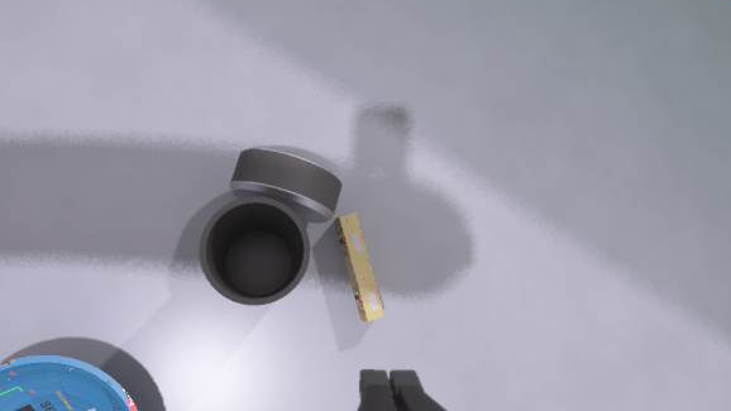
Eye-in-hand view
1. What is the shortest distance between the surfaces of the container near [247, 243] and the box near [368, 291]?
1.6 inches
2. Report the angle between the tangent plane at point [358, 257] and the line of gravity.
89°
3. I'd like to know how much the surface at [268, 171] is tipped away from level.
19°
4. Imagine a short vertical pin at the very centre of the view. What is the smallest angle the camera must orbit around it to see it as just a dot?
17°
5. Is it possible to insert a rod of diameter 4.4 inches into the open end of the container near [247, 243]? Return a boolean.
False
